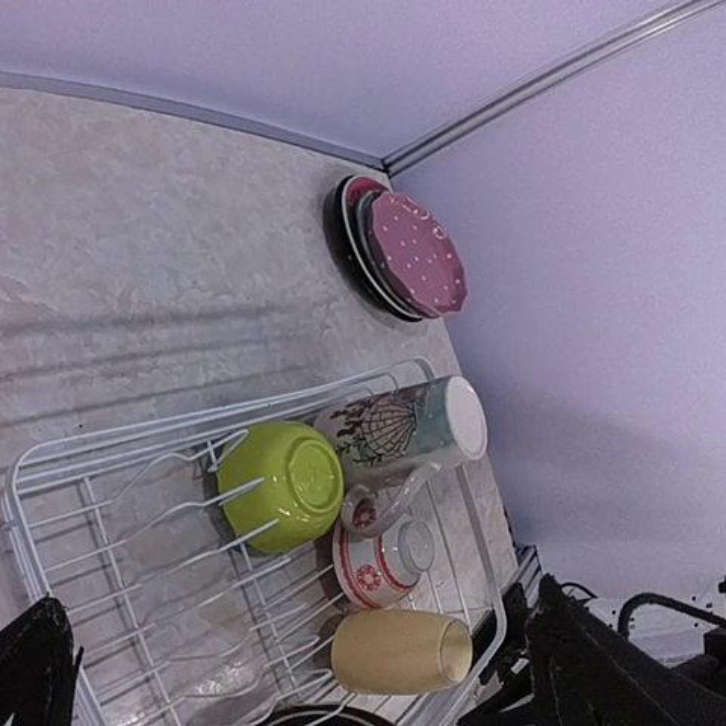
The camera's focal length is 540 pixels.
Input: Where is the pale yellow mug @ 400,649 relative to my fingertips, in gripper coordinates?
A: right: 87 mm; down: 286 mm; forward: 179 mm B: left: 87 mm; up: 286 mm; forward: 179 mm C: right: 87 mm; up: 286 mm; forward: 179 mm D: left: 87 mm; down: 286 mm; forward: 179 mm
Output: A
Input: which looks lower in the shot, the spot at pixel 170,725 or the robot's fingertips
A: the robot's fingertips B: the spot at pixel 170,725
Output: B
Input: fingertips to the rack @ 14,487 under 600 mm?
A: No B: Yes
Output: B
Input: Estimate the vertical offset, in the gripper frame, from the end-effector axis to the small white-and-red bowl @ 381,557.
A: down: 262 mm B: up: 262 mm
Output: A
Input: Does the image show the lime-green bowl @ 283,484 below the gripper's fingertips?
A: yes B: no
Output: B
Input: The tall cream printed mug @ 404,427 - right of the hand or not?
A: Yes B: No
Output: A
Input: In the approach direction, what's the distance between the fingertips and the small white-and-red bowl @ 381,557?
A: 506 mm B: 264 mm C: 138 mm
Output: B
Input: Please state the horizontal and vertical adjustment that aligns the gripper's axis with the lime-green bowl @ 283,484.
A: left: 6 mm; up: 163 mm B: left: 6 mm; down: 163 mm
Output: B
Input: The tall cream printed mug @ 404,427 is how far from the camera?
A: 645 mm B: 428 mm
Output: B
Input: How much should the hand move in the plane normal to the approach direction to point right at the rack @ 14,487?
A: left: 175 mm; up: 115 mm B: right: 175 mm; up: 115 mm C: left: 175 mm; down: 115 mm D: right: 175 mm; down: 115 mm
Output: C
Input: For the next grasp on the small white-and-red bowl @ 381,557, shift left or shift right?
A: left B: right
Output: B
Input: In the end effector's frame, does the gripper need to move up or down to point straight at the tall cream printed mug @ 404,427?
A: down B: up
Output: A
